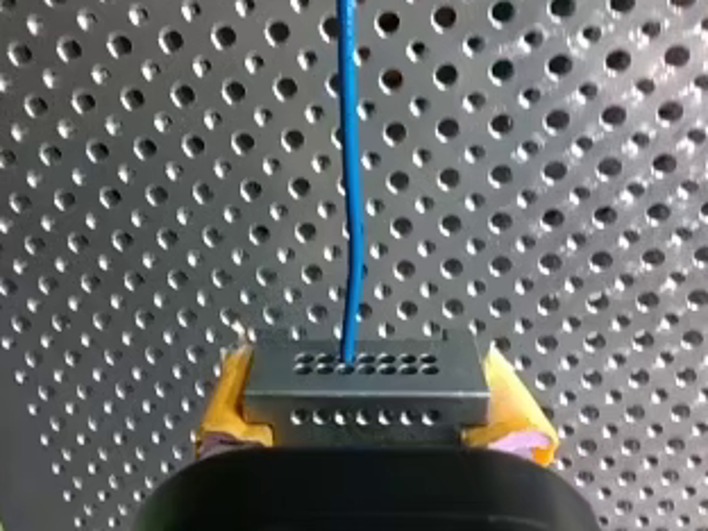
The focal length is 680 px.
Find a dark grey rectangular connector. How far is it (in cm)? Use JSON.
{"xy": [402, 398], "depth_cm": 11.5}
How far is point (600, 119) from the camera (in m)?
0.254
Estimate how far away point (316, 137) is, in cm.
26.6
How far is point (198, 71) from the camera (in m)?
0.260
